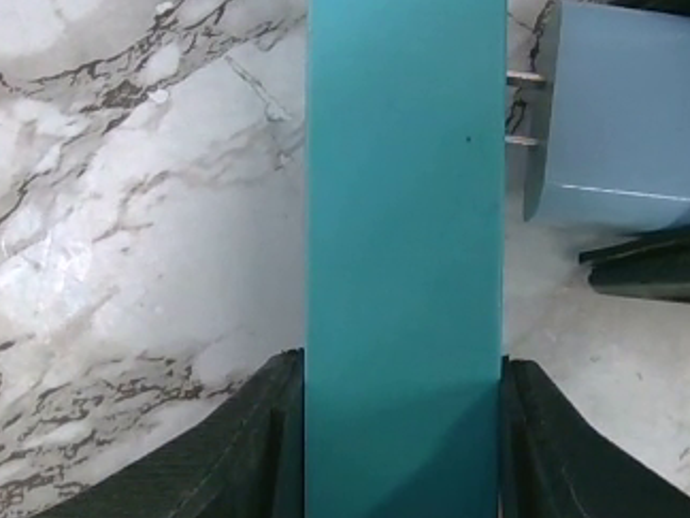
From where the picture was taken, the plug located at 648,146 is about 5.7 in away.
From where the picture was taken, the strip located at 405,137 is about 5.0 in away.
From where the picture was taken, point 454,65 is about 5.0 in away.
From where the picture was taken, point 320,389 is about 5.1 in away.
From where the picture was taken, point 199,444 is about 4.0 in away.
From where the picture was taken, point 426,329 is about 5.1 in away.
